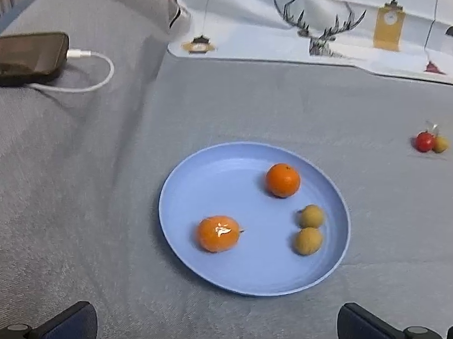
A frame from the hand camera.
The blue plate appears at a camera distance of 41 cm.
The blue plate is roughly 20 cm across.
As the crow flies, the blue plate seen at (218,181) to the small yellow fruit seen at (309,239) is 12 cm.
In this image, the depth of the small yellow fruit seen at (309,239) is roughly 36 cm.
